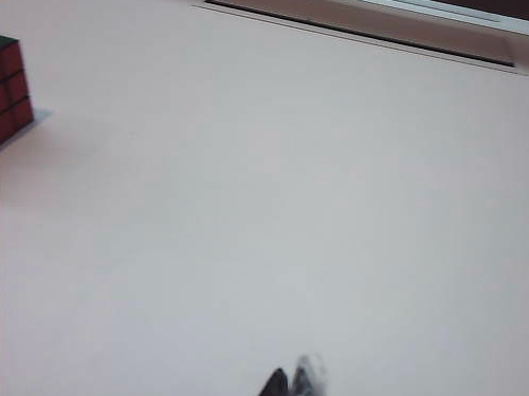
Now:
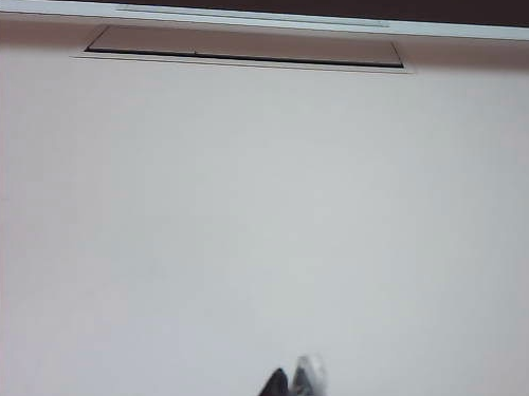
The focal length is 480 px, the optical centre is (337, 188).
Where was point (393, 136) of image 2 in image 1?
[499, 135]
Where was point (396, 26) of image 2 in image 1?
[506, 23]
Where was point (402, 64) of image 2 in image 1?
[512, 63]
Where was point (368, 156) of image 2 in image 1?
[473, 151]
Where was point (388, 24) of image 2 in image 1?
[499, 19]
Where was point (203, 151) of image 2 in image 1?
[313, 118]
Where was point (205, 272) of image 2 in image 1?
[314, 235]
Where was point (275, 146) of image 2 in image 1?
[381, 124]
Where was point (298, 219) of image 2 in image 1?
[403, 201]
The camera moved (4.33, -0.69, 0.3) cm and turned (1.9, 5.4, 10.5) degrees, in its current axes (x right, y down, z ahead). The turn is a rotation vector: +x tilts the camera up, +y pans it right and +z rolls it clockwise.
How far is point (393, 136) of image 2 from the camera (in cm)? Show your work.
In image 1: (499, 135)
Lens distortion: small
Without the rotation = (499, 135) rotated by (-1.9, -5.4, -10.5) degrees = (439, 128)
Shift in x = 439 - 393 = 46 px
Pixels from centre = 439 - 337 = 102 px
Depth = (focal length * move right - pixels from centre * move ahead) / shift = (480 * 4.33 - 102 * 0.3) / 46 = (2078.4 - 30.6) / 46 = 2047.8 / 46 = 44.5 cm
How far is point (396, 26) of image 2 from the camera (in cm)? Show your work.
In image 1: (506, 23)
Lens distortion: small
Without the rotation = (506, 23) rotated by (-1.9, -5.4, -10.5) degrees = (425, 22)
Shift in x = 425 - 396 = 29 px
Pixels from centre = 425 - 337 = 88 px
Depth = (focal length * move right - pixels from centre * move ahead) / shift = (480 * 4.33 - 88 * 0.3) / 29 = (2078.4 - 26.4) / 29 = 2052 / 29 = 70.8 cm
